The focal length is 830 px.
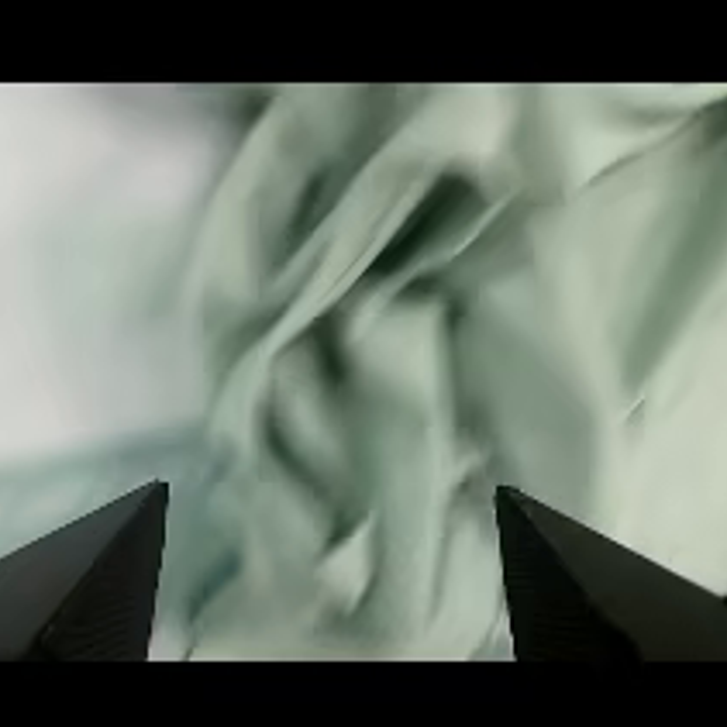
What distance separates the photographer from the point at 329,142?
0.282m

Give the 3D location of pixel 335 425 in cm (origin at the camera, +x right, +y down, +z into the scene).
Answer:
(-1.0, 2.3, 31.2)

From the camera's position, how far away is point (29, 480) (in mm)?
255

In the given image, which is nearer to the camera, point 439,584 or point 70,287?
point 70,287

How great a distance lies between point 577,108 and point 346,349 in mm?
137

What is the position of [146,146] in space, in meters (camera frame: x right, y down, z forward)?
(-0.067, -0.067, 0.256)

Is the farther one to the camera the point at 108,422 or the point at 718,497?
the point at 718,497

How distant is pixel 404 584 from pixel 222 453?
10.7cm

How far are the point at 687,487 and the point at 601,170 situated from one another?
18.9 cm

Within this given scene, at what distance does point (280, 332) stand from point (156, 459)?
0.061 metres

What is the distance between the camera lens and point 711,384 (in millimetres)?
431

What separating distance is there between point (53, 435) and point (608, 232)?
24.2 cm

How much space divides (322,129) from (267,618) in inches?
7.17

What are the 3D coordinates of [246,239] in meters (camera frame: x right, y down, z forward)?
(-0.039, -0.041, 0.276)

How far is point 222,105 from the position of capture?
0.267 metres

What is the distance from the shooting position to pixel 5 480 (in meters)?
0.251

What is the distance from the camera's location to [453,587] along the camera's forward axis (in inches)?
14.34

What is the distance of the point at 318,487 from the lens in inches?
12.36

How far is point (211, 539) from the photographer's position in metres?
0.296

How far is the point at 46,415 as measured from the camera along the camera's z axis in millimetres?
254
